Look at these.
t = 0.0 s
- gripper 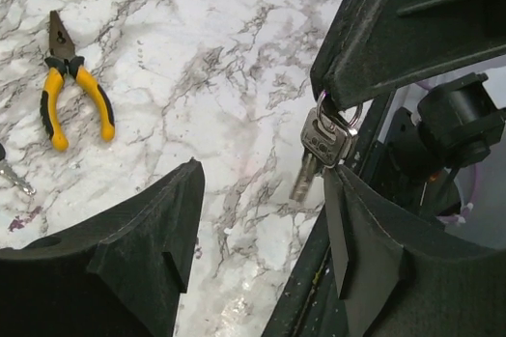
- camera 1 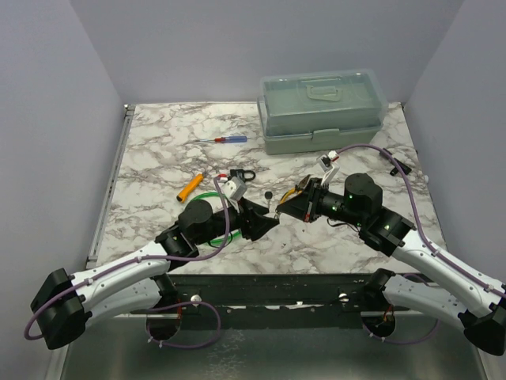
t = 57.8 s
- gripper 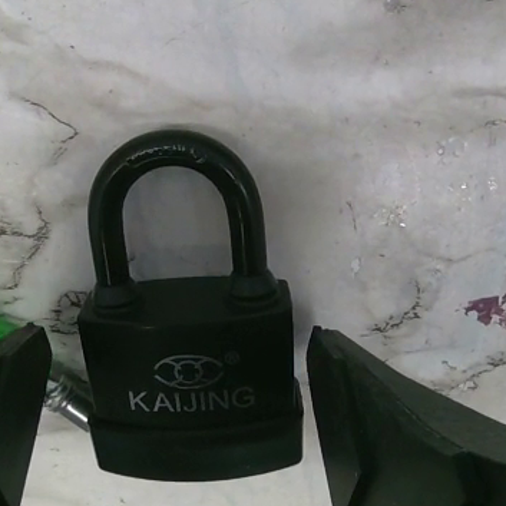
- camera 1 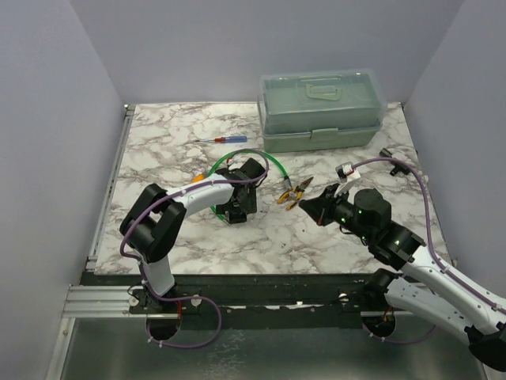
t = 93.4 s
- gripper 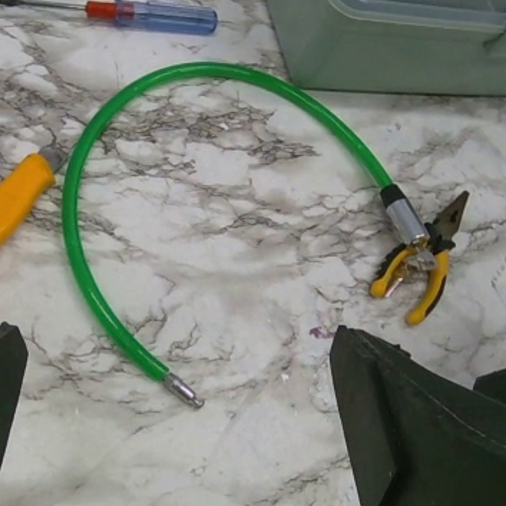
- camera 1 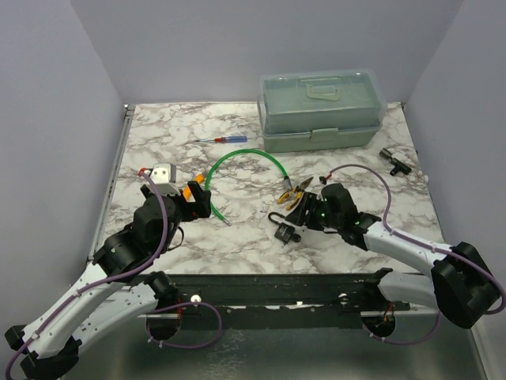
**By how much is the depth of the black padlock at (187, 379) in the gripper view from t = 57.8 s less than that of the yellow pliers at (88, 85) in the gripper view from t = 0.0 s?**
218 mm

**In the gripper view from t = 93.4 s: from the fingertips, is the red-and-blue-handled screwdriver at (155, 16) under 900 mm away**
yes

